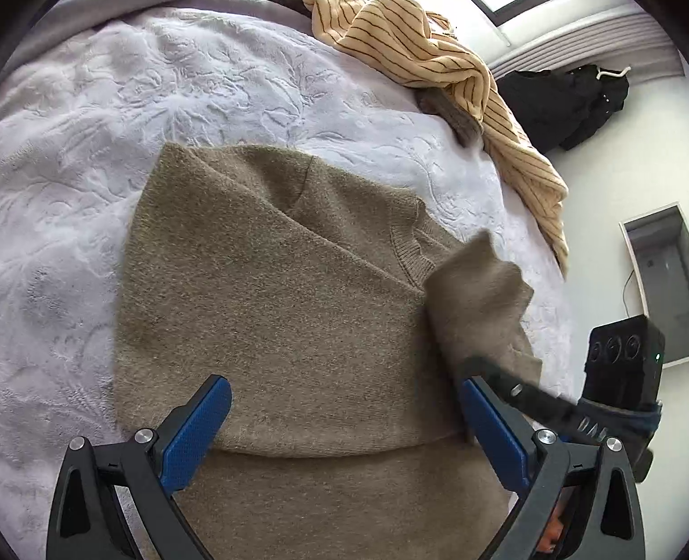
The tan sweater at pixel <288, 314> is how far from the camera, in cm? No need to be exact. 17 cm
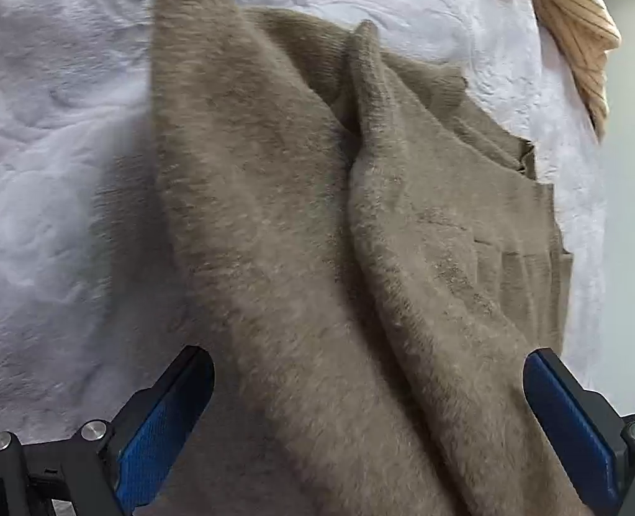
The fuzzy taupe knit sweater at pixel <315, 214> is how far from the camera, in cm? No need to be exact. 13 cm
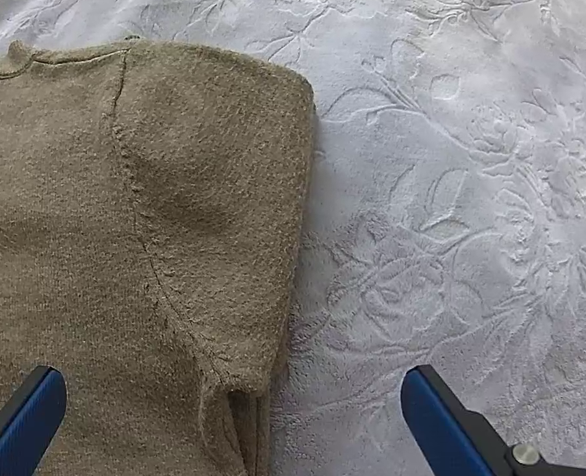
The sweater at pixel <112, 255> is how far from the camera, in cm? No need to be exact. 16 cm
